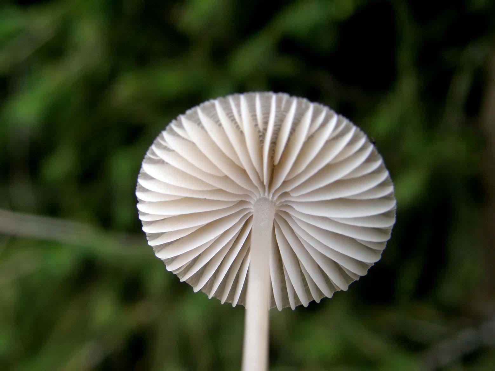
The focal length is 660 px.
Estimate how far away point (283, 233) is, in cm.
6.6
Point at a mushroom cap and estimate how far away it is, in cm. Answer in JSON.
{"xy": [278, 171], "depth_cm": 6.0}
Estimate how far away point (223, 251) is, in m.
0.064
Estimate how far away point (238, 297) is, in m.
0.064
